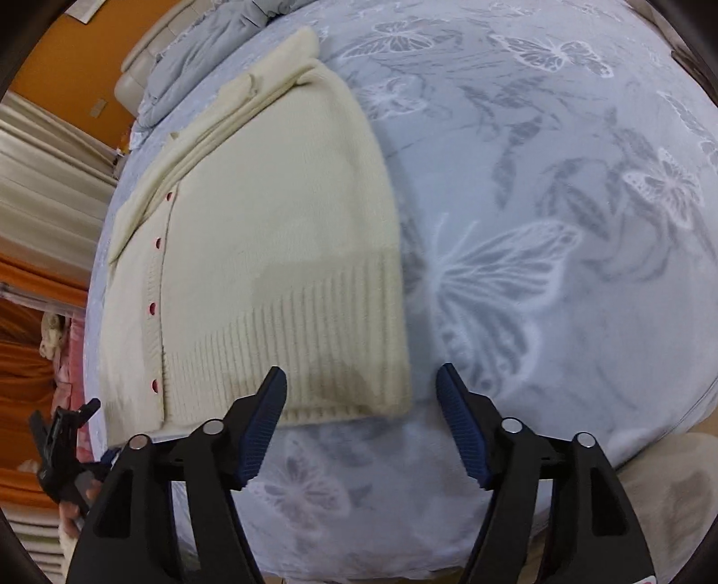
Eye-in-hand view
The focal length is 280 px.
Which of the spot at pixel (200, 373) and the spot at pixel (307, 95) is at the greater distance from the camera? The spot at pixel (307, 95).
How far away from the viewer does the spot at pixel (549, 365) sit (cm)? About 9.4 cm.
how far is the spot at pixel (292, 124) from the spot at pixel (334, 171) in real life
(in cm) About 9.3 cm.
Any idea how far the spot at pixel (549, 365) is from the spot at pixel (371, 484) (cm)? About 9.9 cm.
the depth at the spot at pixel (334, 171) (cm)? About 16.0 cm.
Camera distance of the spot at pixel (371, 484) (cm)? About 11.5 cm.
